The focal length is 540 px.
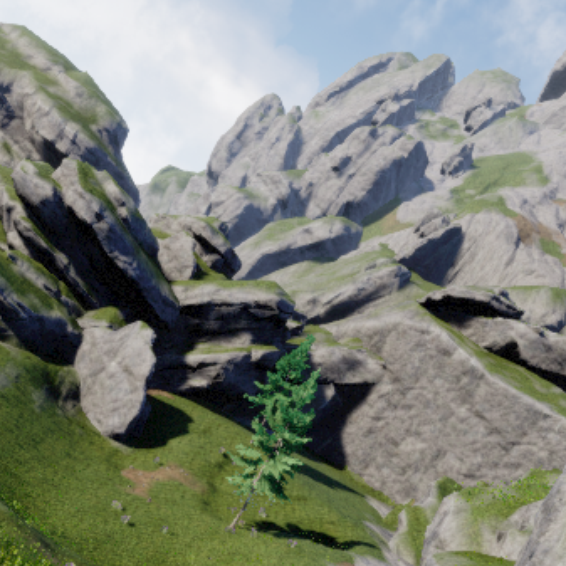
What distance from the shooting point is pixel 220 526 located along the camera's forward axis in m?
31.7

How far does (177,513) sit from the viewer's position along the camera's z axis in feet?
105

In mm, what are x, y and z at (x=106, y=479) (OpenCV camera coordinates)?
(-11417, 12757, 32278)

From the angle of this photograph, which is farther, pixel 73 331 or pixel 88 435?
pixel 73 331

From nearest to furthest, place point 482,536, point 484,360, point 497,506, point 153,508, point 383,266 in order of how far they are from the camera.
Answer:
point 482,536 → point 497,506 → point 153,508 → point 484,360 → point 383,266

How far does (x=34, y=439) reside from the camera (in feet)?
101

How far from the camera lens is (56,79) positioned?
70271 mm

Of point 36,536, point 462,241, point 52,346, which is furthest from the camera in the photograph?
point 462,241

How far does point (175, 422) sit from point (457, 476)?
2599cm

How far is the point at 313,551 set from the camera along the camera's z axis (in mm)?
29261

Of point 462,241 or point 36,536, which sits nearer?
point 36,536

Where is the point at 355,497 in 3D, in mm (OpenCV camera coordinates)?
(6159, 19294, 47789)

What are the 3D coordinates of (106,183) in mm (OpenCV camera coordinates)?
(-15637, -8549, 46249)

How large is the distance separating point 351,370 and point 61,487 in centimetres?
3608

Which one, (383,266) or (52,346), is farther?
(383,266)

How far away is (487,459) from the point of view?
4918 cm

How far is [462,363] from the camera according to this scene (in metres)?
54.5

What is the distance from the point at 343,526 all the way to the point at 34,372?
25.1m

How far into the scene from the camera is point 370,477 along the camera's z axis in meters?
55.0

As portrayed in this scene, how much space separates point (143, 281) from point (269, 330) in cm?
1321

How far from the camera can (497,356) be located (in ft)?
192

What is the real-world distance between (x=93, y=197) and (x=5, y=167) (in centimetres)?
2098

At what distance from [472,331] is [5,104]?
60.0 metres
